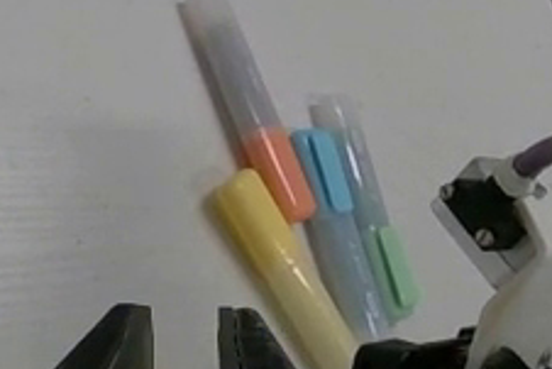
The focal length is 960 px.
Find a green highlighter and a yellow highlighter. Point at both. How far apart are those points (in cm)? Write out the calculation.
Green highlighter: pixel (335, 113), depth ≈ 48.5 cm
Yellow highlighter: pixel (252, 218), depth ≈ 41.0 cm
Offset in the image plane ≈ 6.9 cm
Depth offset = 48.5 − 41.0 = 7.5 cm
Straight-line distance = √(offset in the image plane² + depth offset²) = √(6.9² + 7.5²) = 10.2 cm
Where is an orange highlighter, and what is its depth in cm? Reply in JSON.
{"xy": [208, 20], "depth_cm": 44.6}
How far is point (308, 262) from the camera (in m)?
0.43
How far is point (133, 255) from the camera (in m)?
0.38
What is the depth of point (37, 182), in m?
0.36
